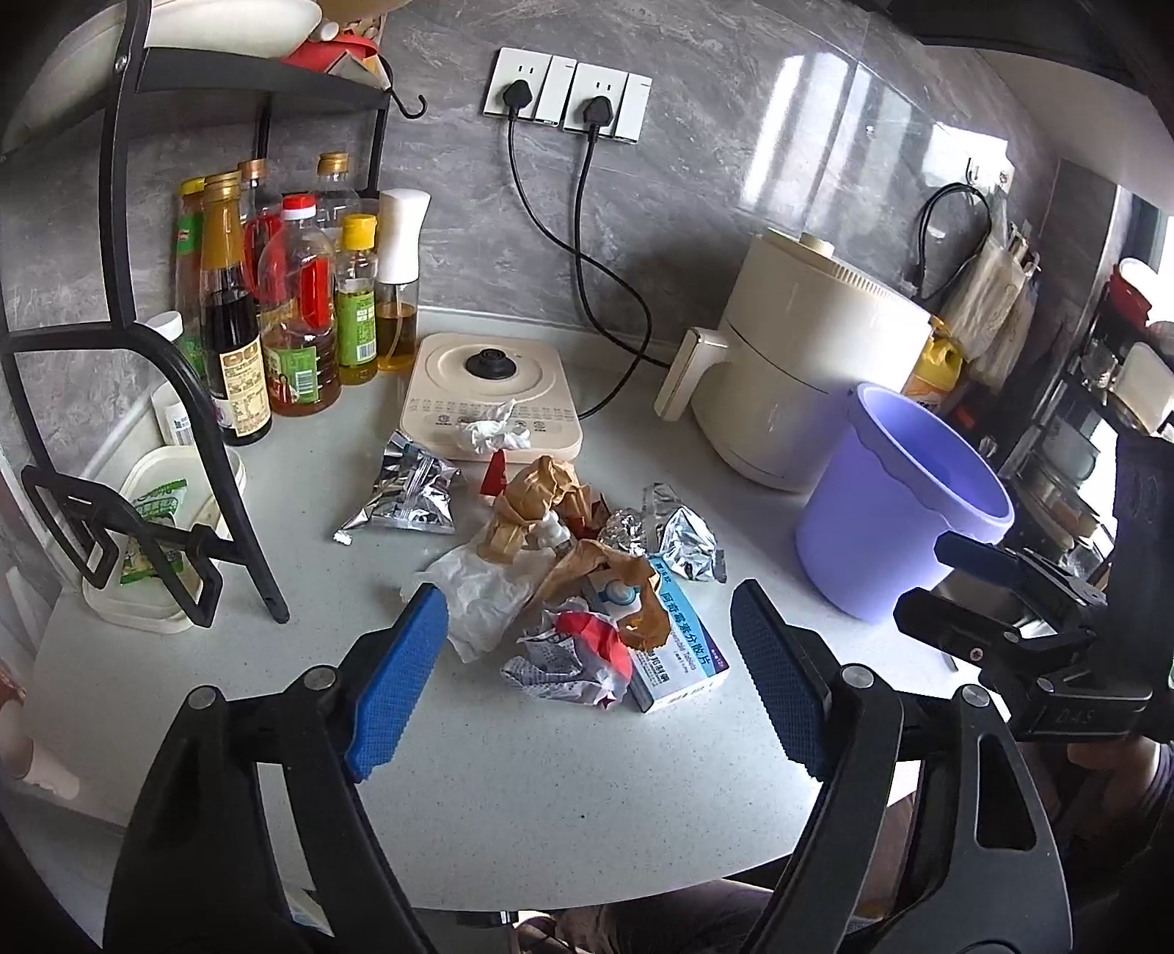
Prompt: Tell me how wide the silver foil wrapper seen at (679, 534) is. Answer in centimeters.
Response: Looks like 4.1 cm.

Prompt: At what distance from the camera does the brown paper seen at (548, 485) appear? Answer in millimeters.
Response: Roughly 310 mm.

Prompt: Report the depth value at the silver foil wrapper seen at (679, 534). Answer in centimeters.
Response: Looks like 33.0 cm.

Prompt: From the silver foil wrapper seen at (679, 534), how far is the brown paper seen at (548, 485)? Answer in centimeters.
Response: Best guess: 10.4 cm.

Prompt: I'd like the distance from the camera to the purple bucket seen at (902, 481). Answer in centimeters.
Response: 26.3 cm or so.

